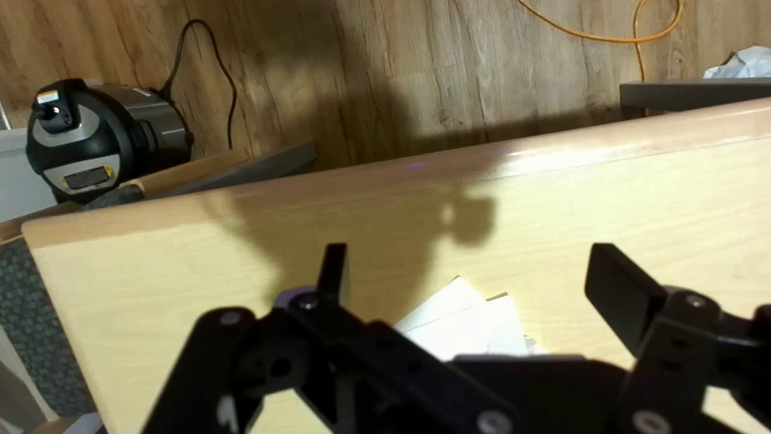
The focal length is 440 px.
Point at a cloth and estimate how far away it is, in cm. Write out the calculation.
Location: (466, 328)
Endpoints: (396, 323), (517, 313)
Size in pixels = √((517 − 396)² + (323 − 313)²) = 121 px
Actual size ≈ 11.0 cm
Distance = focal length × actual size / size in pixels = 440 × 11.0 / 121 = 40.0 cm
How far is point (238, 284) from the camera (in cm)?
42.4
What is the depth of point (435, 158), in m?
0.373
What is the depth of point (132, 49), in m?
1.173
